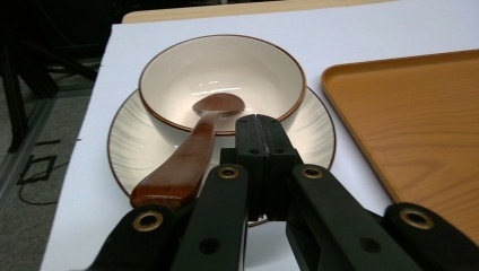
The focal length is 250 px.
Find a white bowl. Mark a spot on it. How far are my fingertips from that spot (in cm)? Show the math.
Where the fingertips would meet: pixel (261, 140), depth ≈ 11.2 cm
White bowl: pixel (238, 64), depth ≈ 21.8 cm
Forward = object depth − fingertip depth = 21.8 − 11.2 = 10.6 cm
Right of the fingertips ≈ -1.0 cm
Down from the fingertips ≈ -6.5 cm
Straight-line distance = √(forward² + right² + down²) = √(10.6² + (-1.0)² + (-6.5)²) = 12.5 cm
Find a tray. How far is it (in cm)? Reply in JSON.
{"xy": [405, 99], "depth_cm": 26.4}
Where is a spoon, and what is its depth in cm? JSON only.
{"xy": [168, 189], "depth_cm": 7.4}
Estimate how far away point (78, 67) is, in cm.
123.3
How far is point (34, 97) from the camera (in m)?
1.240
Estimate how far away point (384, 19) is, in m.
0.400
